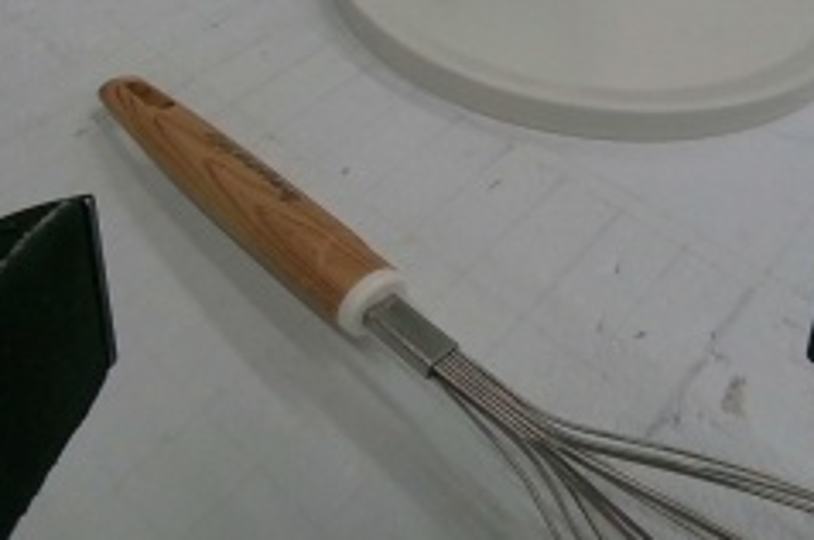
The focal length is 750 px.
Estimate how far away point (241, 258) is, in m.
0.203
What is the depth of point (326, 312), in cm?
17.1
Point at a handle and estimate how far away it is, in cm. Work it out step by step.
Pixel: (306, 247)
Opposite edges: (221, 223), (269, 169)
Span in the image = sqrt((269 - 221)**2 + (223 - 169)**2) = 72 px
Physical span ~ 1.8 cm
Distance = focal length * physical span / span in the image = 750 * 1.8 / 72 = 18.8 cm
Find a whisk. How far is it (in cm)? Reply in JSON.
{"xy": [572, 463], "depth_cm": 16.4}
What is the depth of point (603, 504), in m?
0.158
